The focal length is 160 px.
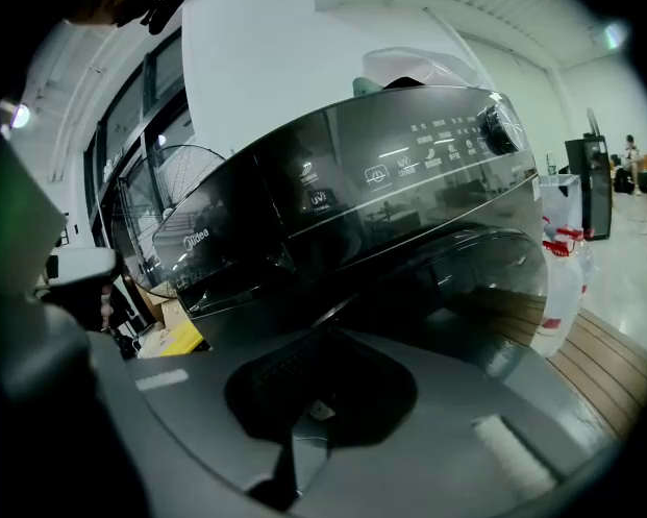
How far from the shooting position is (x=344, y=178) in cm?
11.6

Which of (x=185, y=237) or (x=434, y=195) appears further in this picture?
(x=185, y=237)

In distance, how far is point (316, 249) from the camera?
5.41 inches

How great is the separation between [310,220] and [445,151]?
140 mm

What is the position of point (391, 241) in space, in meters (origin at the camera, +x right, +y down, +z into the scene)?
(0.058, -0.015, 0.128)

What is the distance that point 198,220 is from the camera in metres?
0.14

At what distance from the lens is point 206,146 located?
0.74 meters

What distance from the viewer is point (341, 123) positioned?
104 mm

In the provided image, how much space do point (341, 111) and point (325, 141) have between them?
0.03 meters

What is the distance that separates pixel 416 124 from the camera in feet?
0.33

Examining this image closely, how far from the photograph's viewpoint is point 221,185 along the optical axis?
0.13 metres

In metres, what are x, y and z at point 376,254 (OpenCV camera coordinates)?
(0.046, -0.003, 0.133)

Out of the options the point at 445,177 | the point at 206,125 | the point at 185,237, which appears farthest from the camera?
the point at 206,125

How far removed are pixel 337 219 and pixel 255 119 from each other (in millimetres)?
1052

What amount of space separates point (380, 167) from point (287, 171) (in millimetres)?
77

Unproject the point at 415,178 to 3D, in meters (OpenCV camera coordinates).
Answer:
(0.081, -0.070, 0.117)

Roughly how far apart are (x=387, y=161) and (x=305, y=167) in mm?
67

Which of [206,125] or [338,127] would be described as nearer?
[338,127]

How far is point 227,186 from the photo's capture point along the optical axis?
0.13 meters

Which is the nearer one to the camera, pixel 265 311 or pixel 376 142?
pixel 376 142

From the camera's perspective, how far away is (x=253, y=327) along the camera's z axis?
170mm

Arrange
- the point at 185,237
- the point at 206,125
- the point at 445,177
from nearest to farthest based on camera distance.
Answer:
the point at 445,177
the point at 185,237
the point at 206,125

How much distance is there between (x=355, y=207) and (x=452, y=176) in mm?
111
